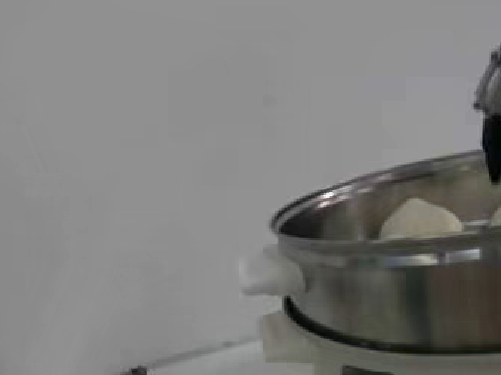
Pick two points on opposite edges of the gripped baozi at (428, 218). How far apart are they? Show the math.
True span ≈ 6.1 cm
Edge pixels: (387, 218), (457, 218)
Span in the image = 457 - 387 = 70 px
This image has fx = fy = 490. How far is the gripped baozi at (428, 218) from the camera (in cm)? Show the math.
Depth = focal length × true span / span in the image = 490 × 6.1 / 70 = 42.7 cm
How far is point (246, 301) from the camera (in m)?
0.717
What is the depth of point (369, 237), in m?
0.520
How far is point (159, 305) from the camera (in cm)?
70.9
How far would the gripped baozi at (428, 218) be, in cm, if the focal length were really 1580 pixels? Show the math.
Depth = focal length × true span / span in the image = 1580 × 6.1 / 70 = 137.7 cm
